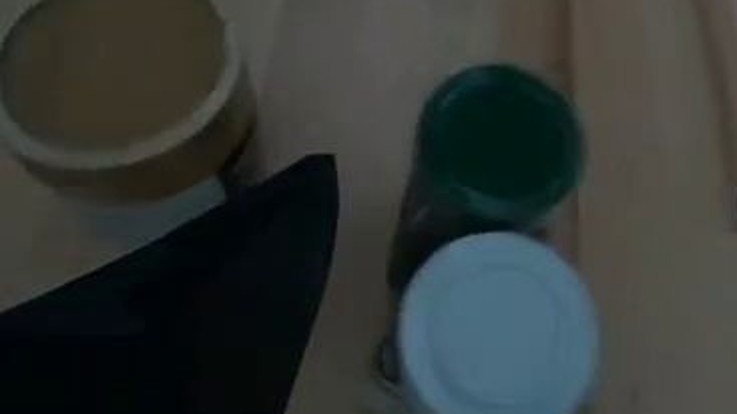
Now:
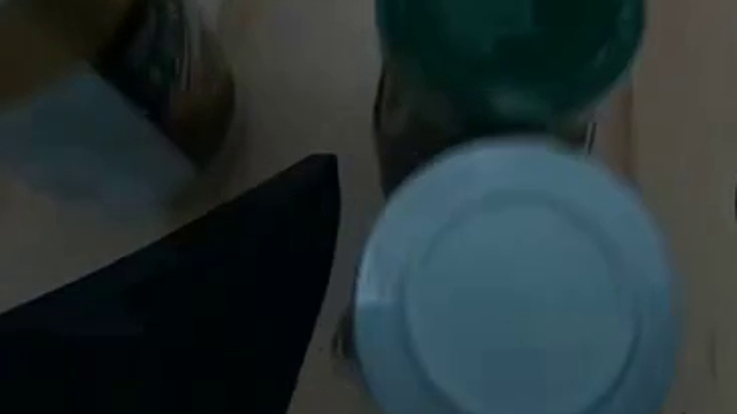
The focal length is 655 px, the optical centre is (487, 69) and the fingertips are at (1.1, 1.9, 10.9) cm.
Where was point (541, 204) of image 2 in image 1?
[517, 273]
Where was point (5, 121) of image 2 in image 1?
[151, 212]
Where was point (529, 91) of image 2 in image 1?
[510, 202]
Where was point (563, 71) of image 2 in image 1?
[532, 191]
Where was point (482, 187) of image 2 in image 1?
[480, 262]
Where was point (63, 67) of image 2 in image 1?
[200, 178]
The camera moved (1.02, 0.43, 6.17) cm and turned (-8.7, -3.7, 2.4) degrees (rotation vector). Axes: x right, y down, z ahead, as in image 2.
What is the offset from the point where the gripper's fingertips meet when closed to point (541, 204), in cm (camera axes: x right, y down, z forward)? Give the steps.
Match in image 1: (517, 273)
Lens distortion: small
With the camera's turn undone = (517, 273) rotated by (8.7, 3.7, -2.4) degrees = (564, 167)
Shift in y = 167 − 204 = -37 px
Pixels from centre = 167 − 69 = 98 px
Depth = (focal length × move down − pixels from centre × move ahead) / shift = (655 × 0.43 − 98 × 6.17) / (-37) = (281.65 − 604.66) / (-37) = -323.01 / (-37) = 8.7 cm
Right of the camera = (x − centre x) × depth / focal length = (541 − 487) × 8.7 / 655 = 0.7 cm
Down from the camera = (y − centre y) × depth / focal length = (204 − 69) × 8.7 / 655 = 1.8 cm
From the fingertips = (right, down, depth) − fingertips = (0.7, 1.8, 8.7) − (1.1, 1.9, 10.9) = (-0.4, -0.1, -2.2) cm
Would the fingertips close on that exact spot? yes
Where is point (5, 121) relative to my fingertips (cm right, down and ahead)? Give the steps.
Match in image 1: (151, 212)
Lens distortion: small
With the camera's turn undone = (151, 212) rotated by (8.7, 3.7, -2.4) degrees = (213, 120)
Shift in x = 213 − 5 = 208 px
Pixels from centre = 213 − 487 = -274 px
Depth = (focal length × move right − pixels from centre × move ahead) / shift = (655 × 1.02 − (-274) × 6.17) / 208 = (668.1 − (-1690.58)) / 208 = 2358.68 / 208 = 11.3 cm
Right of the camera = (x − centre x) × depth / focal length = (5 − 487) × 11.3 / 655 = -8.3 cm
Down from the camera = (y − centre y) × depth / focal length = (121 − 69) × 11.3 / 655 = 0.9 cm
From the fingertips = (right, down, depth) − fingertips = (-8.3, 0.9, 11.3) − (1.1, 1.9, 10.9) = (-9.4, -1.0, 0.4) cm
Would the fingertips close on that exact spot? no
